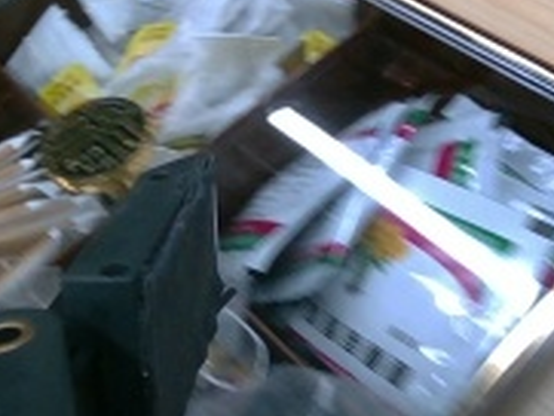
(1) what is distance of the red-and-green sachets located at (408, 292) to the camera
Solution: 7.7 inches
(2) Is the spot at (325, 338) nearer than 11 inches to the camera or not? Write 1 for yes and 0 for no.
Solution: 1
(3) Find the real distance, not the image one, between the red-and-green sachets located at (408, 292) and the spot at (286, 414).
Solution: 2.0 inches
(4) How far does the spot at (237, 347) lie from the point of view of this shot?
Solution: 7.3 inches
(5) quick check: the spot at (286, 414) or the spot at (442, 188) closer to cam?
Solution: the spot at (286, 414)
